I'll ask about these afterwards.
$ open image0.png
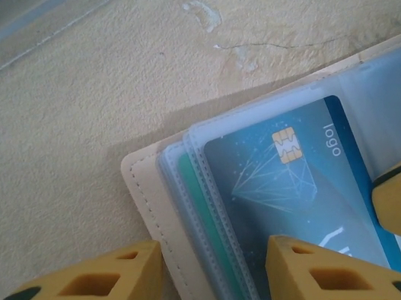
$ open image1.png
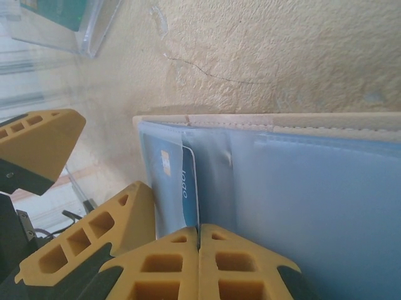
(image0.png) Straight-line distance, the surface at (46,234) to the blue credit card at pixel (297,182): 8 cm.
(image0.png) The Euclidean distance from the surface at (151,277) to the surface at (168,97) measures 6 cm.
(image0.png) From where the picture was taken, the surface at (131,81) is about 10 cm away.
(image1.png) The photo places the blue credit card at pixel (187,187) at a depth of 10 cm.
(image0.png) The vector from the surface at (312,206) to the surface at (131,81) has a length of 8 cm.
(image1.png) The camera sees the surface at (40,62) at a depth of 42 cm.
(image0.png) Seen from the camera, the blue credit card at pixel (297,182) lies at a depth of 10 cm.
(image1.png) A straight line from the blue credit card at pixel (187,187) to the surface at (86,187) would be 41 cm long.
